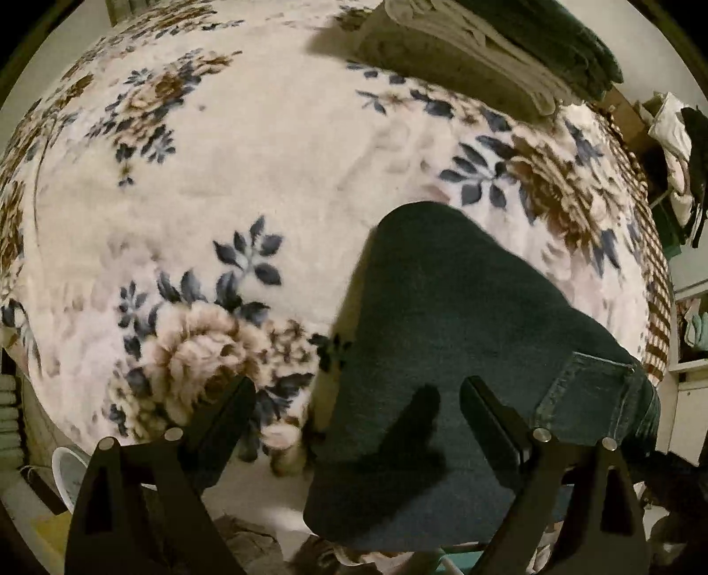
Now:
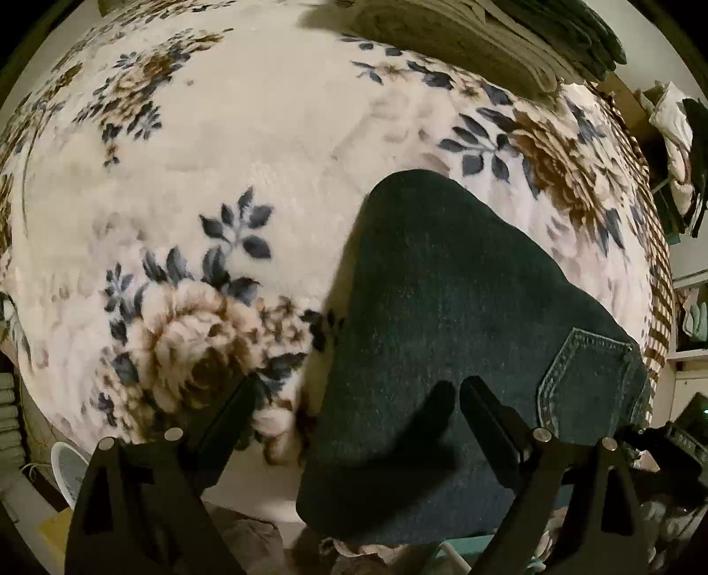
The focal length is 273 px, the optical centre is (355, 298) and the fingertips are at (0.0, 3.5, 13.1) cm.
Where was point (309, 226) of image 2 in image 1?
[317, 256]
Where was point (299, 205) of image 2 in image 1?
[307, 235]
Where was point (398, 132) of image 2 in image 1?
[400, 163]
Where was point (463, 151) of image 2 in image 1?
[462, 180]
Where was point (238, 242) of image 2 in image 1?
[250, 268]
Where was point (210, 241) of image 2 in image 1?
[223, 266]
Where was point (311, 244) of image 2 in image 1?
[319, 273]
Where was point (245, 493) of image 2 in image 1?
[253, 502]
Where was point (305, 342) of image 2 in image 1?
[312, 363]
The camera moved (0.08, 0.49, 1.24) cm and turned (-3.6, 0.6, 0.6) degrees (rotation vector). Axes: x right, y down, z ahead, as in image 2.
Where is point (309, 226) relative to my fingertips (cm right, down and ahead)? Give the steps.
In image 1: (317, 256)
Lens distortion: too large to triangulate
Estimated depth ≈ 15.1 cm
Right of the camera = (x − centre x) × depth / focal length = (309 − 355) × 15.1 / 273 = -2.5 cm
Down from the camera = (y − centre y) × depth / focal length = (226 − 298) × 15.1 / 273 = -4.0 cm
Offset = (right, down, depth) − fingertips = (-2.5, -4.0, 15.1) − (0.0, 3.5, 13.1) = (-2.5, -7.5, 2.0) cm
Between the fingers? no
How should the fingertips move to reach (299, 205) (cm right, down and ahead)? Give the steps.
In image 1: (307, 235)
Lens distortion: too large to triangulate
Estimated depth ≈ 15.1 cm
Right of the camera ≈ -3.3 cm
Down from the camera ≈ -5.4 cm
Offset = (right, down, depth) − fingertips = (-3.3, -5.4, 15.1) − (0.0, 3.5, 13.1) = (-3.3, -8.9, 2.0) cm
Between the fingers? no
